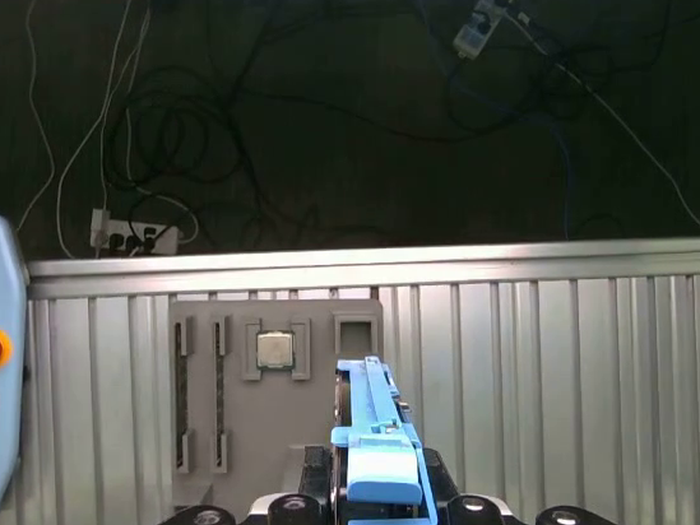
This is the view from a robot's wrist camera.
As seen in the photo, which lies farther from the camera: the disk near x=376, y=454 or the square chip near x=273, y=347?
It's the square chip.

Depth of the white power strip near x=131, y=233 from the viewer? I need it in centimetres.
The depth is 130.4 cm.

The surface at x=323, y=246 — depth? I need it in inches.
Depth: 52.1 in.

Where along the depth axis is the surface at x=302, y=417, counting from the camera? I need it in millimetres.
Its depth is about 481 mm.

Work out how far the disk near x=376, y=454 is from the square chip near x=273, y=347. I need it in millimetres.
I get 352 mm.

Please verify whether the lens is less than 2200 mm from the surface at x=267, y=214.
yes

